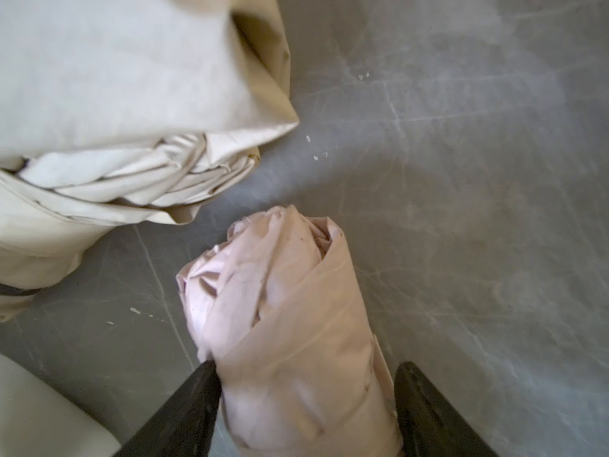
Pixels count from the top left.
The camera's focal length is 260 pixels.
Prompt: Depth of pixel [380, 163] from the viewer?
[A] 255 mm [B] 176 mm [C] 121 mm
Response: C

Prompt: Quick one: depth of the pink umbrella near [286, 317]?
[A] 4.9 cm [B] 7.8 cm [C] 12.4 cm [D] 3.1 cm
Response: B

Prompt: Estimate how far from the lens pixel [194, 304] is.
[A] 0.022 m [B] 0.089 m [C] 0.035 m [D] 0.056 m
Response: B

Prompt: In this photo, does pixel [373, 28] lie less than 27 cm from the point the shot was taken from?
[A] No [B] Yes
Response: B

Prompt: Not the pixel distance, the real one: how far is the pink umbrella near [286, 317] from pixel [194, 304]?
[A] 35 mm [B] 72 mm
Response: A

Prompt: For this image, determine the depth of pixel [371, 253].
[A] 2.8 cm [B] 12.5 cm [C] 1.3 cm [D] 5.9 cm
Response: B

